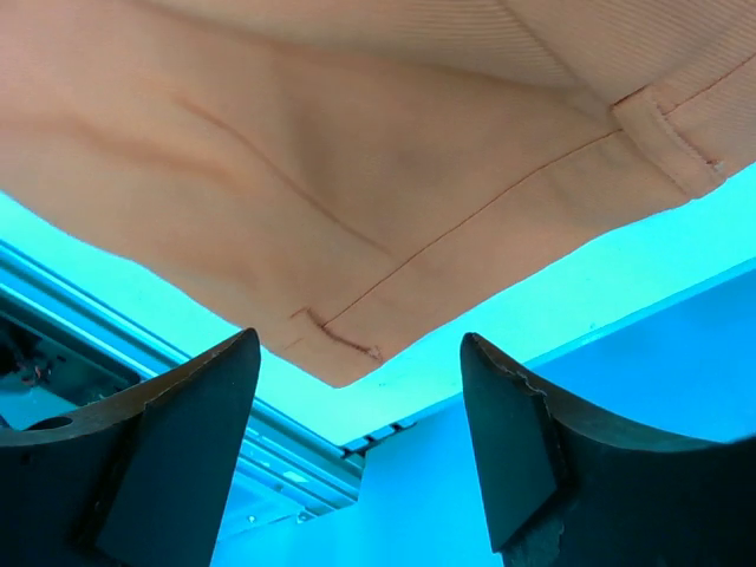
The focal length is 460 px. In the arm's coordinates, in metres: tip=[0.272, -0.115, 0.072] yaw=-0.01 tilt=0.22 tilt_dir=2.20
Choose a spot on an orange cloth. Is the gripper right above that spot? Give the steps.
Orange cloth: at (339, 170)
Where the gripper would land: (383, 233)
Gap right in the picture ~ -0.018 m
Gap up in the picture ~ 0.027 m
Picture right, in the arm's axes = (cos(yaw), sin(yaw)) = (cos(-0.01), sin(-0.01)) = (1.000, -0.010)
Picture up, in the arm's axes = (-sin(yaw), cos(yaw)) = (0.010, 1.000)
Move = gap right * picture right + gap up * picture up = -0.018 * (1.000, -0.010) + 0.027 * (0.010, 1.000) = (-0.018, 0.027) m
New position = tip + move = (0.272, -0.115) + (-0.018, 0.027) = (0.254, -0.088) m
Length of the move = sqrt((-0.018)**2 + 0.027**2) = 0.032 m
Lined up (within 0.02 m)? 0.032 >= 0.02, so no
